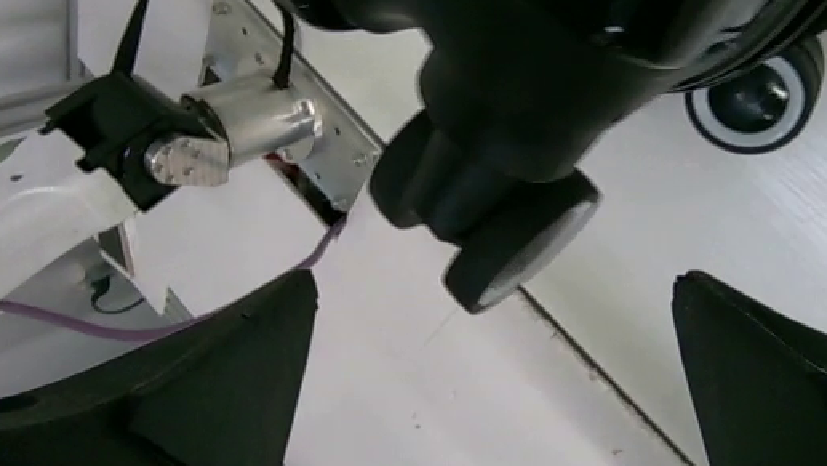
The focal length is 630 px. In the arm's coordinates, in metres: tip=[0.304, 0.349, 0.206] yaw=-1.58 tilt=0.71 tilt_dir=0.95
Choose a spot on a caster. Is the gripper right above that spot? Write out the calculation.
Caster: pixel (752, 114)
Where the gripper would land: (552, 230)
Gap right in the image ~ 0.013 m
Gap up in the image ~ -0.013 m (as if seen from straight overhead; perspective puts the point's pixel above the landing spot)
Image right, in the arm's axes = (cos(yaw), sin(yaw)) = (cos(-1.58), sin(-1.58)) = (-0.009, -1.000)
Image up, in the arm's axes = (-sin(yaw), cos(yaw)) = (1.000, -0.009)
Move = gap right * image right + gap up * image up = 0.013 * (-0.009, -1.000) + (-0.013) * (1.000, -0.009) = (-0.013, -0.013) m
Target = tip + move = (0.304, 0.349) + (-0.013, -0.013) = (0.291, 0.336) m
Length of the move = sqrt((-0.013)**2 + (-0.013)**2) = 0.018 m
Lined up (within 0.02 m)? 0.018 < 0.02, so yes
